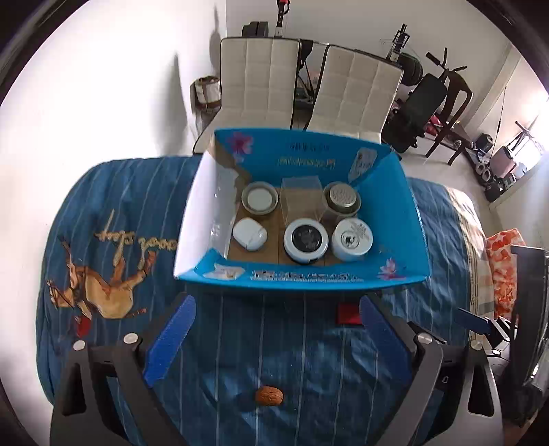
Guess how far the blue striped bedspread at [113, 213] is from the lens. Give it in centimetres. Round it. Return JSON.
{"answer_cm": 35}
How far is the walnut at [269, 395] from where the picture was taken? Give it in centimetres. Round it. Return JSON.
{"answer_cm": 24}
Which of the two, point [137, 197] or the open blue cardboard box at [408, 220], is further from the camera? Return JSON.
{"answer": "point [137, 197]"}
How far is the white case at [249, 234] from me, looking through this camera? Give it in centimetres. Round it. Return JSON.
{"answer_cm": 33}
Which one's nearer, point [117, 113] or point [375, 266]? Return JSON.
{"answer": "point [375, 266]"}
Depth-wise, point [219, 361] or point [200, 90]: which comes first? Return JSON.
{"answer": "point [219, 361]"}
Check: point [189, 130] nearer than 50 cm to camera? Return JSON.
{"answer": false}
